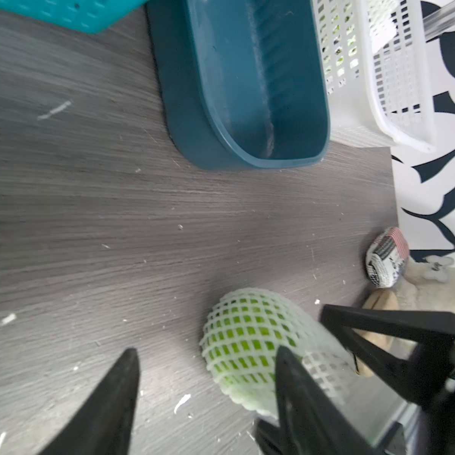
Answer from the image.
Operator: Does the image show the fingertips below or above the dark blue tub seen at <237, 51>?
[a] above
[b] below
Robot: [b] below
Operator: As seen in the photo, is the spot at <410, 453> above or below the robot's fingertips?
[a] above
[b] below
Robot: [b] below
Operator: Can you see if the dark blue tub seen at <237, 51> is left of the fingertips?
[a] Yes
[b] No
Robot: [b] No
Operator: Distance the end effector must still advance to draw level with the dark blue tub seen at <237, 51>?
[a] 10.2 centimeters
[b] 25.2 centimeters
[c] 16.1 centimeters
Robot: [b] 25.2 centimeters
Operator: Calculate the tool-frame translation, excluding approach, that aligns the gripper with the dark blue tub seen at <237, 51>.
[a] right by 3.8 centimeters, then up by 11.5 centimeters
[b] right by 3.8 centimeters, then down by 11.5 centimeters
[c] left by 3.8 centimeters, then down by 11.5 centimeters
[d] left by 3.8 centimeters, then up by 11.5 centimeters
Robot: [a] right by 3.8 centimeters, then up by 11.5 centimeters
